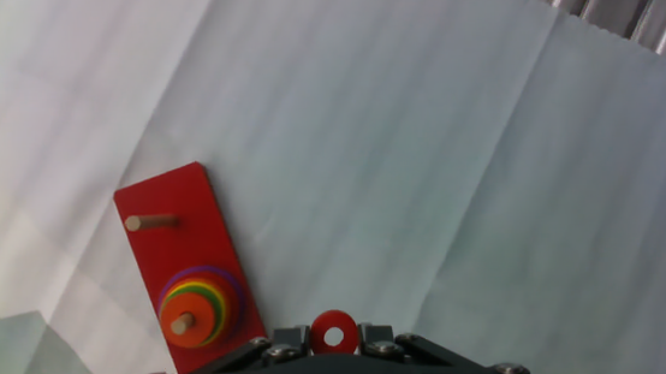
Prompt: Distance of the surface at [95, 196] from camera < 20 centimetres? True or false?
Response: false

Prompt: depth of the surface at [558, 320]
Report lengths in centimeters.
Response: 36.0

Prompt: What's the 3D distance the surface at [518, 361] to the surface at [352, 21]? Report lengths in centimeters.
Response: 25.3

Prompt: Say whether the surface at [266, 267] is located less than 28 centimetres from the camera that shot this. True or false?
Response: false

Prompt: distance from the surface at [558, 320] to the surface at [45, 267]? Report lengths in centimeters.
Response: 33.8

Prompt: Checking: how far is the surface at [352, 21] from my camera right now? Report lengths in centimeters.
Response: 37.2

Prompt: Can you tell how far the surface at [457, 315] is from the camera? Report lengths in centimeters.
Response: 35.9

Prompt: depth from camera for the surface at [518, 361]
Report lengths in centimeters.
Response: 35.7

